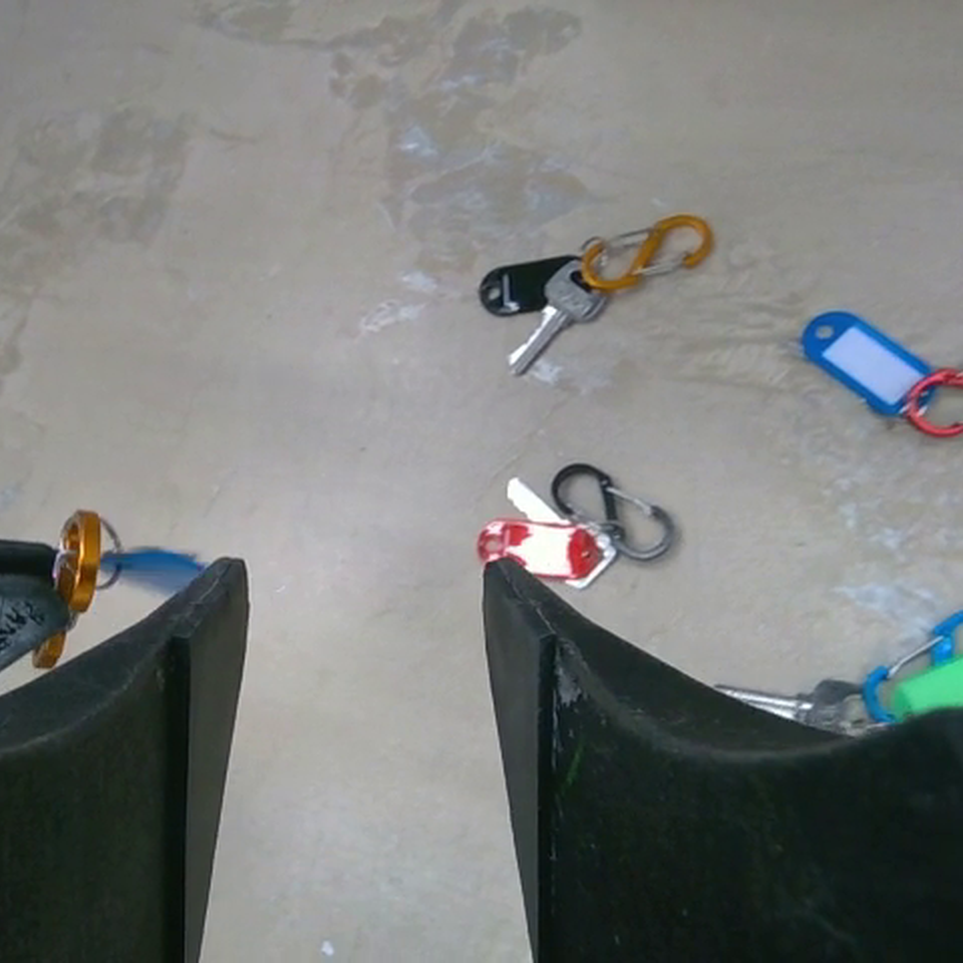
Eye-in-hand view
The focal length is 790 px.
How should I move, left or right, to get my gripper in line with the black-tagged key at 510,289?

right

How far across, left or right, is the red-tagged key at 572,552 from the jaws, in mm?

right 81

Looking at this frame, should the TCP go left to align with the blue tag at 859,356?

No

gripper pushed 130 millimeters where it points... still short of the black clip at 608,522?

No

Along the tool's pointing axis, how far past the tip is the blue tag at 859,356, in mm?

134

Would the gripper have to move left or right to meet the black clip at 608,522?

right

